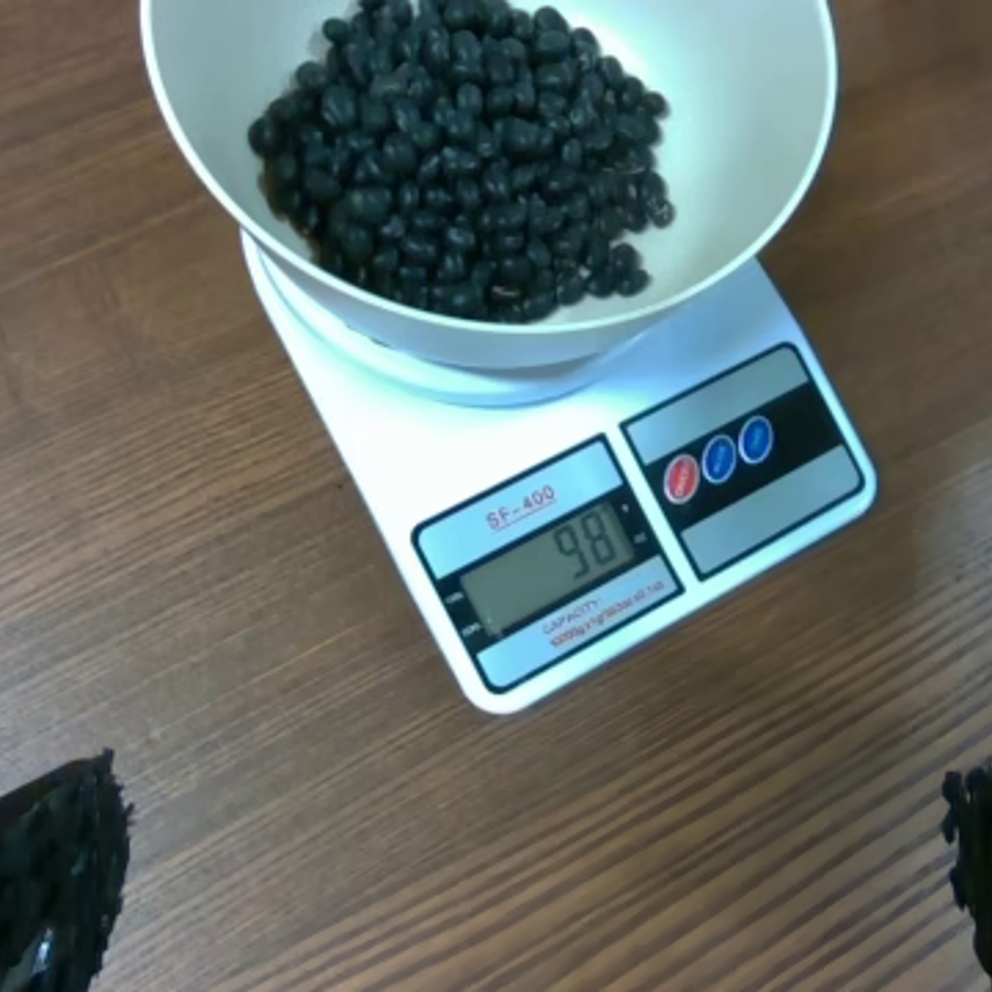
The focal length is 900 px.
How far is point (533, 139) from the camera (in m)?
0.261
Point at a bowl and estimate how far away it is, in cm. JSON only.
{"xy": [734, 56], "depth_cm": 26.0}
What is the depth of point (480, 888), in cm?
26.4
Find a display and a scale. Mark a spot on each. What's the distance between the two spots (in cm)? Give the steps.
Display: at (580, 549), depth ~ 27.3 cm
Scale: at (593, 486), depth ~ 27.6 cm
Offset across the image ~ 2.0 cm
Depth offset = 27.6 - 27.3 = 0.3 cm
Straight-line distance = sqrt(offset across the image**2 + depth offset**2) = sqrt(2.0**2 + 0.3**2) = 2.0 cm
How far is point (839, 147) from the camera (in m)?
0.345
